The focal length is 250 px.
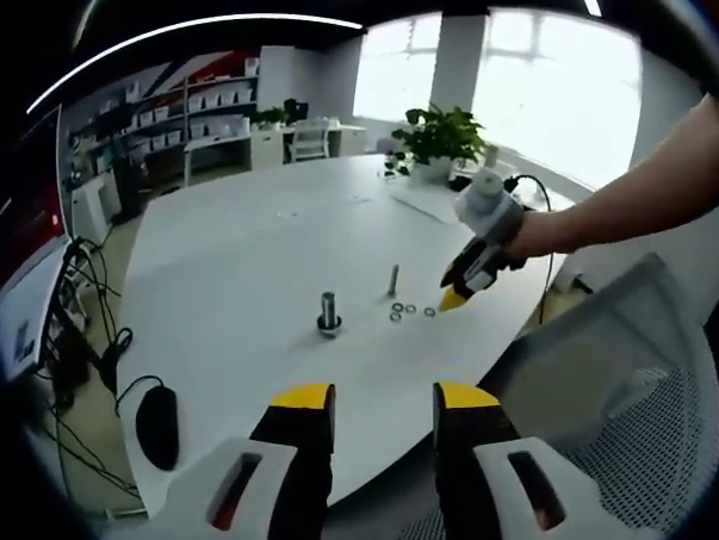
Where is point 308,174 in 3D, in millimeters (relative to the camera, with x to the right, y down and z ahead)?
(-220, -398, 993)

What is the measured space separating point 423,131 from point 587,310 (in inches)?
38.72

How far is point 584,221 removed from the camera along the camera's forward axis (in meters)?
0.199

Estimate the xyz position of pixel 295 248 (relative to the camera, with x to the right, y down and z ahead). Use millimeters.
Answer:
(-140, -46, 536)

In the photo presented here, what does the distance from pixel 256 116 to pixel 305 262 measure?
3639 mm

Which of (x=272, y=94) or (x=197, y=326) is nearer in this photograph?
(x=197, y=326)

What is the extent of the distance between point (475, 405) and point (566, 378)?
25.3cm

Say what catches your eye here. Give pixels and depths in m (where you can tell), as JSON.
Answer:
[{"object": "black mouse", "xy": [157, 427]}, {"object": "potted plant", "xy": [439, 136], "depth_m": 0.926}, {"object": "thick stud", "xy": [329, 314], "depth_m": 0.334}]

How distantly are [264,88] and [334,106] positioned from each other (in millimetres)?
1804

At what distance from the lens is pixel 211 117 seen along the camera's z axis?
4.092 m

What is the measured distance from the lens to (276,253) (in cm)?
51.5

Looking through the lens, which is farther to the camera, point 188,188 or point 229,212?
point 188,188

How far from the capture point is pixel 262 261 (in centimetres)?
48.9

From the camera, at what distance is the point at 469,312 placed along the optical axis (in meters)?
0.406

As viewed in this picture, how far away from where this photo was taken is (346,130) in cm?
325.1

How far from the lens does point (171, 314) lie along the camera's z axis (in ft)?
1.155

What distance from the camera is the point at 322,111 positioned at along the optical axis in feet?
15.918

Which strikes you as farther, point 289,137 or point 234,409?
point 289,137
